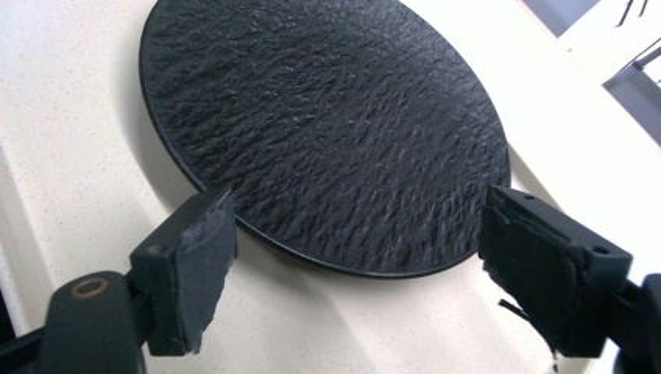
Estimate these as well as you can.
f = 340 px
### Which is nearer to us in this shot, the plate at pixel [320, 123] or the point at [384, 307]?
point at [384, 307]

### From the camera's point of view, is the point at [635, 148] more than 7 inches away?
Yes

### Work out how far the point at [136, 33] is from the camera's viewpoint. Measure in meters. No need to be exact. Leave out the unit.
0.17

